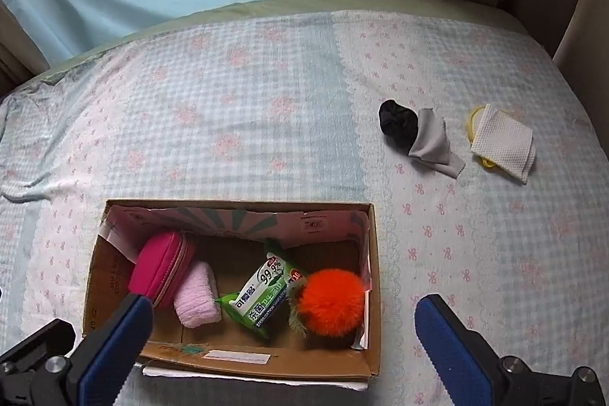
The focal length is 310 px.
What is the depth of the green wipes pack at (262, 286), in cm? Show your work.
Actual size ≈ 9.2 cm
Edges: (239, 323), (281, 256)
Size in the image = √((281 − 239)² + (323 − 256)²) = 79 px
Depth = focal length × actual size ÷ size in the image = 310 × 9.2 ÷ 79 = 36.1 cm
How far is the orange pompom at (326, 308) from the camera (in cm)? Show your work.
Actual size ≈ 7.4 cm
Edges: (326, 268), (326, 338)
Size in the image = 338 − 268 = 70 px
Depth = focal length × actual size ÷ size in the image = 310 × 7.4 ÷ 70 = 32.8 cm
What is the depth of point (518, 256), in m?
0.338
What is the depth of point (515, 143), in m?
0.373
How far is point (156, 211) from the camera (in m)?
0.349
